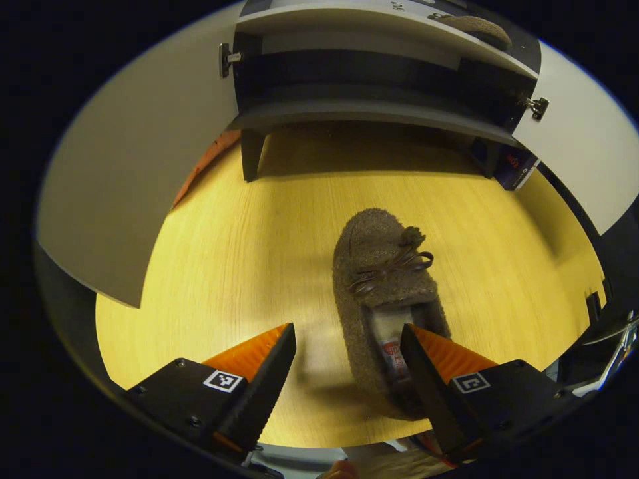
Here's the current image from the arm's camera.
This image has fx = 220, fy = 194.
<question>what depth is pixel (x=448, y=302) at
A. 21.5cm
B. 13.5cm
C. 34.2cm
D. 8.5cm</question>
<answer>A</answer>
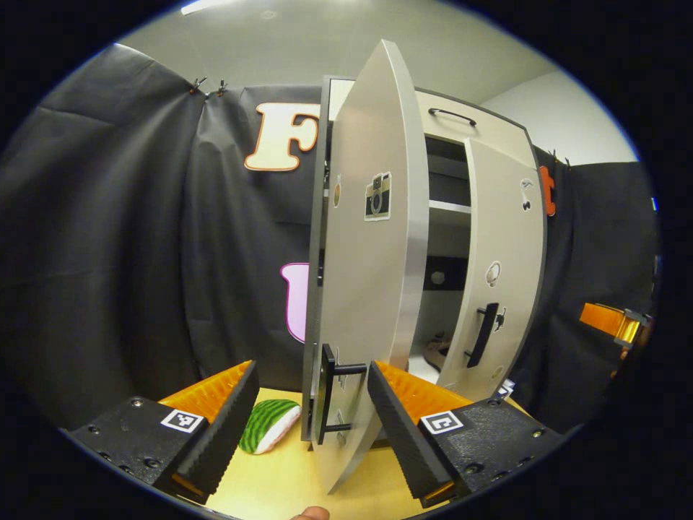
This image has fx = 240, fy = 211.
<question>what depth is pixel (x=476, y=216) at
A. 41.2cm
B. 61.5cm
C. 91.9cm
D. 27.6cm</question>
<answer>D</answer>
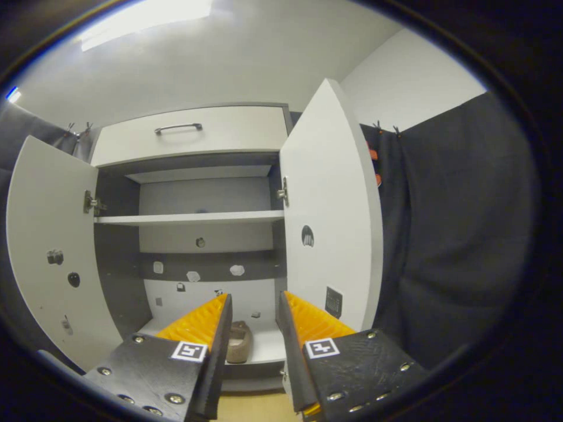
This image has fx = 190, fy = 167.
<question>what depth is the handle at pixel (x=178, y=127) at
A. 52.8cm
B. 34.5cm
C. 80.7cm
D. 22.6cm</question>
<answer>B</answer>
